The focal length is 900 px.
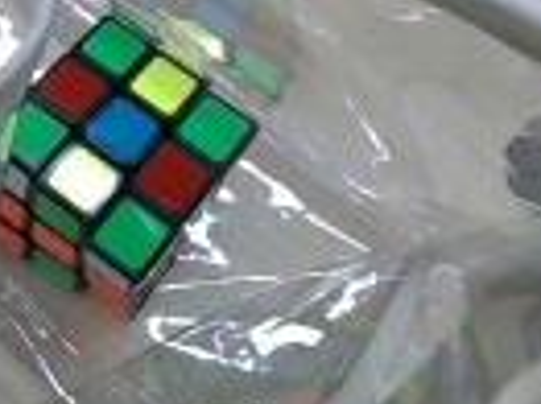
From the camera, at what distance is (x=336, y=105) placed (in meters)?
0.331

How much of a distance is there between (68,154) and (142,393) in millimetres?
82

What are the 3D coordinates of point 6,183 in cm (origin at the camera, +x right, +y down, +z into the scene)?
(-7.1, -0.5, 23.8)

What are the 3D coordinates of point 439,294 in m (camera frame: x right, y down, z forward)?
(0.051, 0.029, 0.314)

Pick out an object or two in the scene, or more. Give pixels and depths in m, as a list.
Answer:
- puzzle cube (117, 162): 0.234 m

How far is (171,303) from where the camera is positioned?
285 mm

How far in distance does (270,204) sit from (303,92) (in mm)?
46

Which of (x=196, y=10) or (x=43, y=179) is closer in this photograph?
(x=43, y=179)

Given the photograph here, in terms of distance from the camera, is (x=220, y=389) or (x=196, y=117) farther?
(x=220, y=389)

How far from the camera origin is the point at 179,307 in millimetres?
286

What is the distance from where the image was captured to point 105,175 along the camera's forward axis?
0.760 ft

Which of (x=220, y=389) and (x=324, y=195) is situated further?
(x=324, y=195)

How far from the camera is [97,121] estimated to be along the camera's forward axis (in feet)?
0.777

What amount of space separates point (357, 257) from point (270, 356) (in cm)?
4.6

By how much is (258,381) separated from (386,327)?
4.6 cm

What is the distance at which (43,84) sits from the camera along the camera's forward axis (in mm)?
238

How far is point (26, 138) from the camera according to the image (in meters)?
0.230

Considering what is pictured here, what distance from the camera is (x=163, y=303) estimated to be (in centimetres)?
28.4
